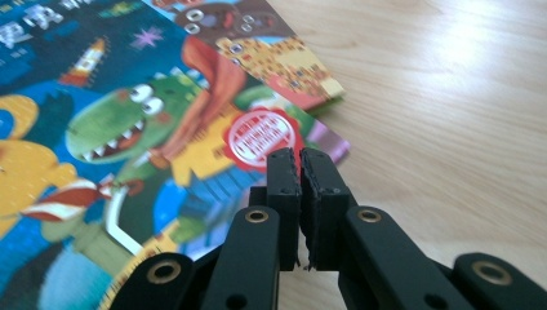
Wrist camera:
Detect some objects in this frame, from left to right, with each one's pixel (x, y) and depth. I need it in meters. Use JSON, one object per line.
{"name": "colorful children's book", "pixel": [127, 138], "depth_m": 0.140}
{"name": "colorful children's book", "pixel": [250, 34], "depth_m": 0.189}

